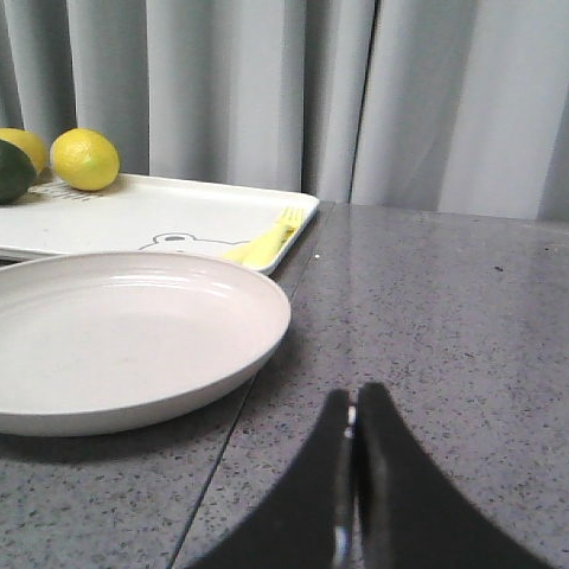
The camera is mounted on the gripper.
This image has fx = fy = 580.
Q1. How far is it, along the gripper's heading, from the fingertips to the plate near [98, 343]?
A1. 21 cm

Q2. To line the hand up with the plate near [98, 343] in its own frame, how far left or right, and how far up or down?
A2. 15 cm left / 9 cm down

